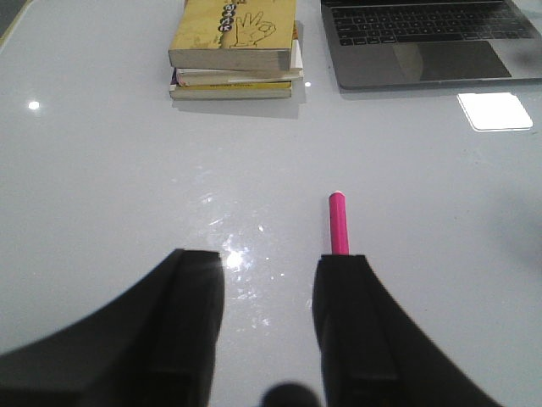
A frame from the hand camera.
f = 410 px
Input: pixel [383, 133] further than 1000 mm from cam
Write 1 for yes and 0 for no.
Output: 0
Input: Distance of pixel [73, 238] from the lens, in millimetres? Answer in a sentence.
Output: Pixel [73, 238] sits 398 mm from the camera.
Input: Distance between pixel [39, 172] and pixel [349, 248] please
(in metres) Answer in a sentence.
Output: The actual distance between pixel [39, 172] and pixel [349, 248] is close to 0.337 m.
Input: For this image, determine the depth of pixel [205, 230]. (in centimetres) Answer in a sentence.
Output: Along the camera's viewing axis, pixel [205, 230] is 40.2 cm out.
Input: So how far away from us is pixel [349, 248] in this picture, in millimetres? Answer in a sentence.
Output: Pixel [349, 248] is at a depth of 387 mm.
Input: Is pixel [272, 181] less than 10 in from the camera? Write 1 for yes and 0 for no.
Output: 0
